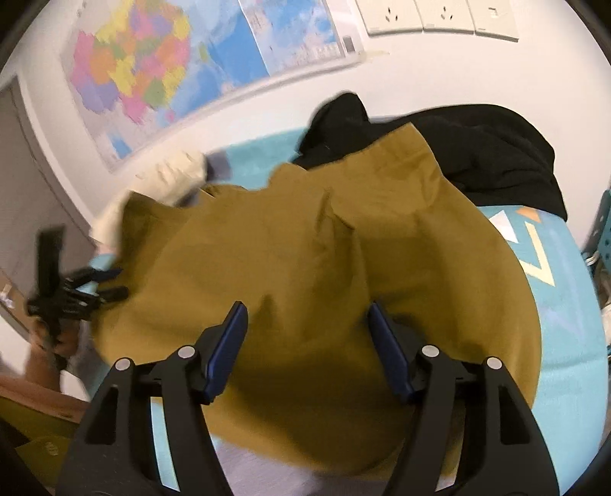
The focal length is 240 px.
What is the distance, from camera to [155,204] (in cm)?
31.6

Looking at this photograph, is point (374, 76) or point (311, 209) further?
point (374, 76)

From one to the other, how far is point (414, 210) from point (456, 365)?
13.8 centimetres

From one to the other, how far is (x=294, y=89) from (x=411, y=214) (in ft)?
1.06

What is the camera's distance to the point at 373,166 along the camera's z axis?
21.4 centimetres

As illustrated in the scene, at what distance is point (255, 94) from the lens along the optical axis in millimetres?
368

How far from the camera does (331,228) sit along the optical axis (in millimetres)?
180

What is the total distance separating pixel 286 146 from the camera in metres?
0.40

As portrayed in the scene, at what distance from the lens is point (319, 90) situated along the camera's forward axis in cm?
33.6

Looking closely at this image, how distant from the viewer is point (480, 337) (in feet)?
0.29

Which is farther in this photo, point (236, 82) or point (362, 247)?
point (236, 82)

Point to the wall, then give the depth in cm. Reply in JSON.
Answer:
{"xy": [254, 105], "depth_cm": 38.7}

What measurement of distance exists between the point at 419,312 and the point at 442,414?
8.0cm

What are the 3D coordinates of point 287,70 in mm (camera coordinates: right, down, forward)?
(-34, -308, 319)

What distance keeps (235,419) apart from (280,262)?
10.9cm

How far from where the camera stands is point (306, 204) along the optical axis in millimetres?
206

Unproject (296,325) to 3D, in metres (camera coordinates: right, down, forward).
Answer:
(-0.006, 0.043, 0.128)

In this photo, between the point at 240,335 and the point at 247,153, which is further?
the point at 247,153
